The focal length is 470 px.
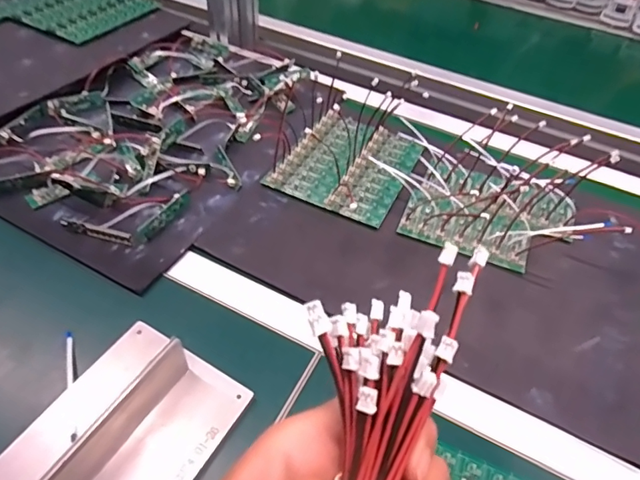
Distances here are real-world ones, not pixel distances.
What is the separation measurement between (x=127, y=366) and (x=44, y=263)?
17.7 centimetres

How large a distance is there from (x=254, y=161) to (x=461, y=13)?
77.4cm

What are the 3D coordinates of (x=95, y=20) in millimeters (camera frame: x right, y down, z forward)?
(-360, -352, 758)

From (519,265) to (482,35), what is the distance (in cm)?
80.8

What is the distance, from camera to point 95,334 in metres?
0.460

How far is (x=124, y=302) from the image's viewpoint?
1.589 feet

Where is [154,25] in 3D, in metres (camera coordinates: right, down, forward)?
(-0.274, -0.356, 0.783)

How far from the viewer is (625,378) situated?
17.95 inches

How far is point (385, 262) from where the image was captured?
54.3 cm

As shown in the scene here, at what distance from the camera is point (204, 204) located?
0.581 m

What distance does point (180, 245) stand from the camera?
53.5 cm

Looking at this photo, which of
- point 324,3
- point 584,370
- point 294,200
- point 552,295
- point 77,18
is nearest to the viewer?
point 584,370

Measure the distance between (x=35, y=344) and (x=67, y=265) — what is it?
95mm

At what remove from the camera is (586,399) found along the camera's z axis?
0.442 metres

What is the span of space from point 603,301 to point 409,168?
282 mm

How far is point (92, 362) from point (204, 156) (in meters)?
0.306

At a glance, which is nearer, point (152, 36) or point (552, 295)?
point (552, 295)

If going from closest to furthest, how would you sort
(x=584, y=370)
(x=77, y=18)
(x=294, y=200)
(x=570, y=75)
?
(x=584, y=370)
(x=294, y=200)
(x=77, y=18)
(x=570, y=75)

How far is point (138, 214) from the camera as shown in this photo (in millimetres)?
552

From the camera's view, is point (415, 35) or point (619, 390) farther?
point (415, 35)

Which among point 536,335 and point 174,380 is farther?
point 536,335

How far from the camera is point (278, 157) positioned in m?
0.608

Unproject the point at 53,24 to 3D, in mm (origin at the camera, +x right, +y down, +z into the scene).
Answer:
(-419, -338, 741)
